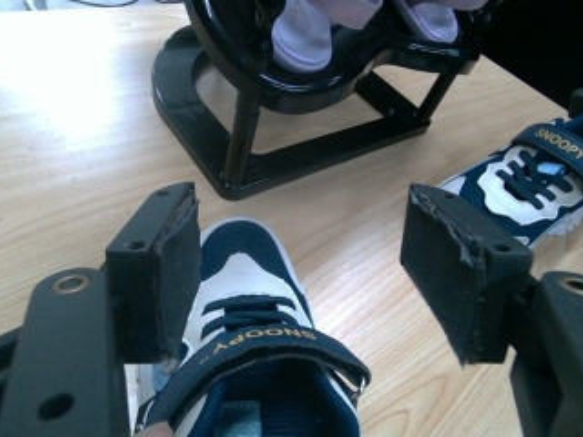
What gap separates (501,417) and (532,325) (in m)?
0.226

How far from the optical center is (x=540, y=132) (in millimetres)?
348

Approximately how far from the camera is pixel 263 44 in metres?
0.222

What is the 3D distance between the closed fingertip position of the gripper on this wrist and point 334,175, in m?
0.255

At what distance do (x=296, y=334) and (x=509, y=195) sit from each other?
25.7cm

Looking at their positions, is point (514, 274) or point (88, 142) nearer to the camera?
point (514, 274)

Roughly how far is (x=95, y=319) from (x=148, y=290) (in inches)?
0.54

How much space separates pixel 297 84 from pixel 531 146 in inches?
8.87

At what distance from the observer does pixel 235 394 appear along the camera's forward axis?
0.162 meters

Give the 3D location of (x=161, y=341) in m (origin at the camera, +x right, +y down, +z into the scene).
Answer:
(-0.027, 0.025, 0.081)

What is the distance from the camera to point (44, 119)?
30.9cm

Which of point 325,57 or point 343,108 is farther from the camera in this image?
point 343,108

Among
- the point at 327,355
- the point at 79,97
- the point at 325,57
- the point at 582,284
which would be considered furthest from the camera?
the point at 79,97

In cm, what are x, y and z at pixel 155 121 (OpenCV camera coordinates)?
(-11.9, -8.6, 34.1)

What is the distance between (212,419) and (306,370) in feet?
0.137

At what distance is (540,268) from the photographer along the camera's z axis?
350 millimetres

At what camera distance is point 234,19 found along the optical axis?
0.764 feet

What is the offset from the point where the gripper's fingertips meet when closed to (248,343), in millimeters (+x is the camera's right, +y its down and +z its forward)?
(-16, 48, 30)

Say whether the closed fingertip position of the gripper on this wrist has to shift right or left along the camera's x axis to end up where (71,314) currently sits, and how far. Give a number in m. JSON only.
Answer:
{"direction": "left", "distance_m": 0.037}

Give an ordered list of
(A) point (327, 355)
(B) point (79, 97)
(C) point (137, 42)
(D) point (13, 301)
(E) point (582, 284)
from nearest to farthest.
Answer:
(E) point (582, 284)
(A) point (327, 355)
(D) point (13, 301)
(B) point (79, 97)
(C) point (137, 42)

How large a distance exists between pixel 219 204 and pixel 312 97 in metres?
0.108

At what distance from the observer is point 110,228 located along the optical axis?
0.859 ft

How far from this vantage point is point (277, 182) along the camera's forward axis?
12.85 inches

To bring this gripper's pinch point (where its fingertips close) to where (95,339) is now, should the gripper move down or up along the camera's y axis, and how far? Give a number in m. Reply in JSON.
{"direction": "down", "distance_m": 0.023}

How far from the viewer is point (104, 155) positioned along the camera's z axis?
30.1 centimetres

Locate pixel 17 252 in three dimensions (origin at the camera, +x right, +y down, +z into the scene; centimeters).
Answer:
(-16.8, 2.1, 23.4)
